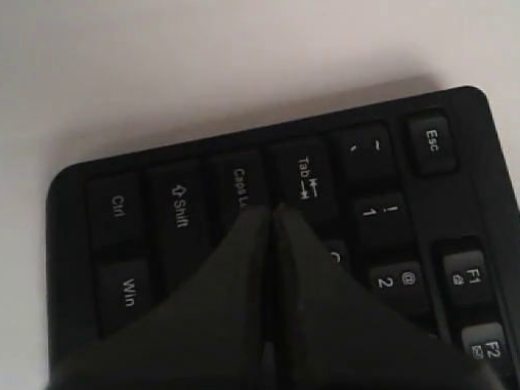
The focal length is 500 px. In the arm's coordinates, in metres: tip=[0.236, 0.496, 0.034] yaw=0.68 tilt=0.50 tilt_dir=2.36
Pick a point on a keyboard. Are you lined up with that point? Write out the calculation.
Keyboard: pixel (400, 182)
Going straight down, the gripper lands at: (274, 249)
Error right in the image ≈ 0.037 m
Error up in the image ≈ 0.022 m
Image right, in the arm's axes = (cos(yaw), sin(yaw)) = (cos(0.68), sin(0.68)) = (0.778, 0.629)
Image up, in the arm's axes = (-sin(yaw), cos(yaw)) = (-0.629, 0.778)
Move = error right * image right + error up * image up = 0.037 * (0.778, 0.629) + 0.022 * (-0.629, 0.778) = (0.015, 0.040) m
New position = tip + move = (0.236, 0.496) + (0.015, 0.040) = (0.251, 0.536) m
Length of the move = sqrt(0.015^2 + 0.040^2) = 0.043 m
Lined up (within 0.02 m)? 0.043 >= 0.02, so no
